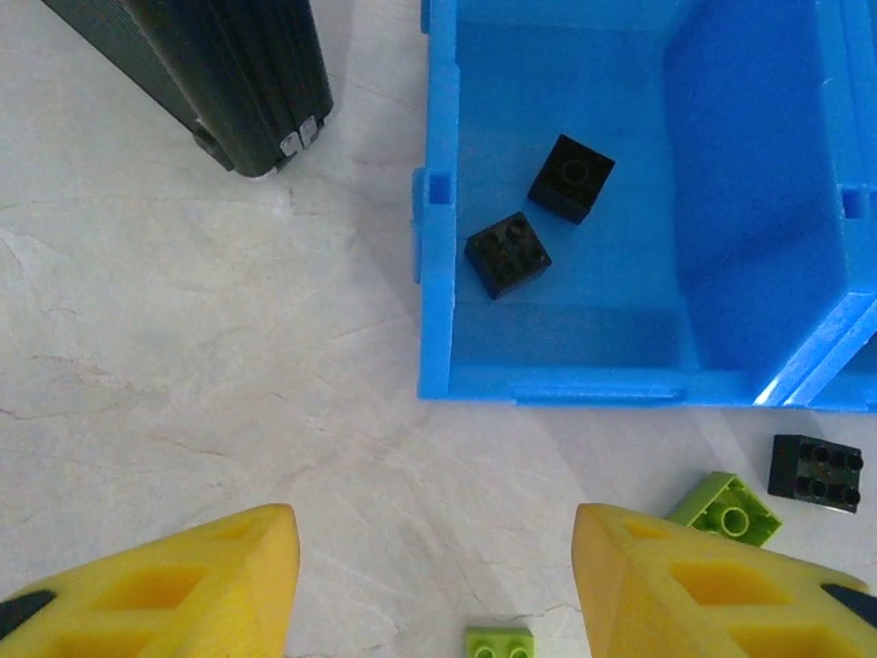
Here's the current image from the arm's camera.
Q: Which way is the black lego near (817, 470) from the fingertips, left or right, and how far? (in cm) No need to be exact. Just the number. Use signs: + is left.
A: -19
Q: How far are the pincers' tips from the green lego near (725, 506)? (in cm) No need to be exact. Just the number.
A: 21
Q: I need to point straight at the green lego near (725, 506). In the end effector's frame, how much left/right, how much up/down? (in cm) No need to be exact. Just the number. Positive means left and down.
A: (-14, 11)
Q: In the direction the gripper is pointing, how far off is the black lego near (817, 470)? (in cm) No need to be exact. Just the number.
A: 13
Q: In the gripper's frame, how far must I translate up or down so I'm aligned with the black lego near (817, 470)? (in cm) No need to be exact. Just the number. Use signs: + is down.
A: 10
